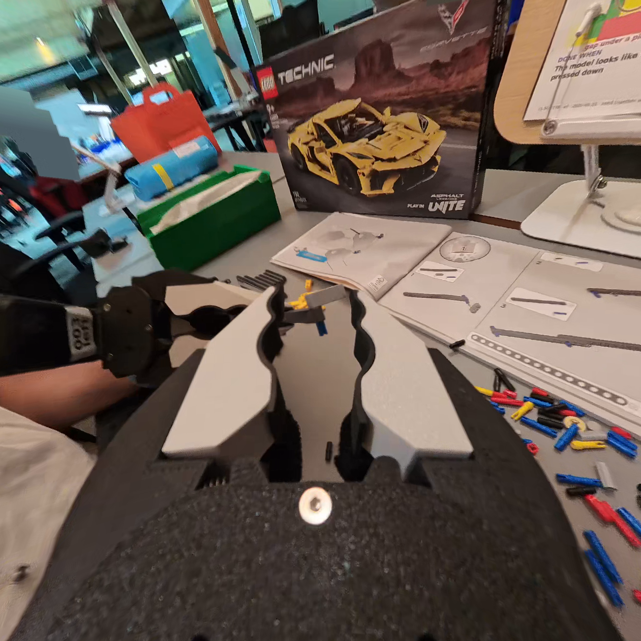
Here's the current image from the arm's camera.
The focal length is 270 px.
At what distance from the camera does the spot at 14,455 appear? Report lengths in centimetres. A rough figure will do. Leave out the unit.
25
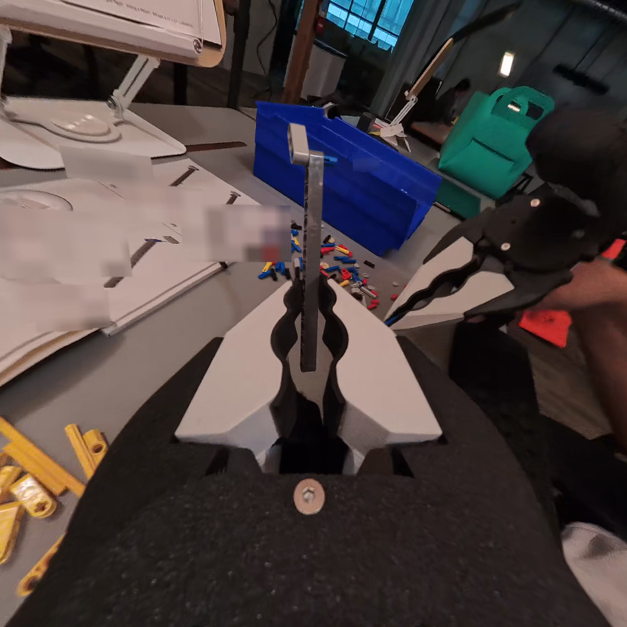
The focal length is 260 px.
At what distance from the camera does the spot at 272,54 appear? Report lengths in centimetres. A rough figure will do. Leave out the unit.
463
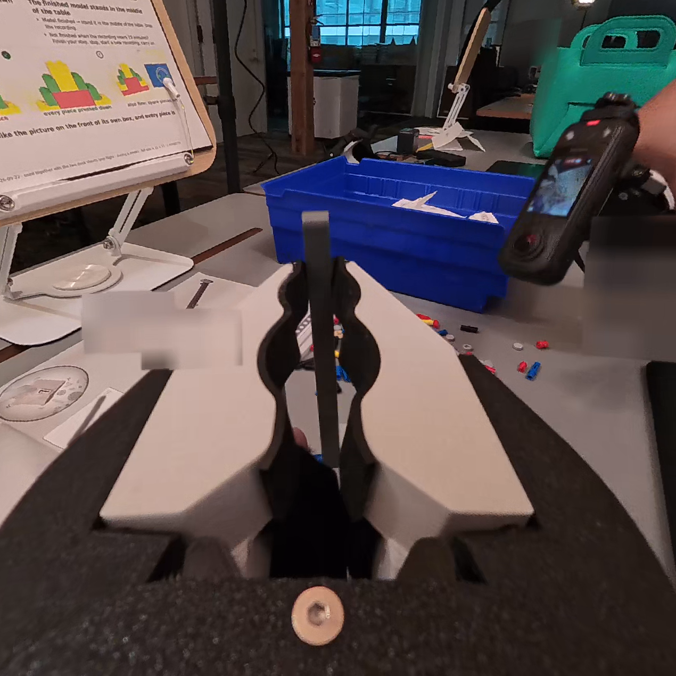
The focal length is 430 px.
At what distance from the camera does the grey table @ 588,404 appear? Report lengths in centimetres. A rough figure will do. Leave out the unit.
35
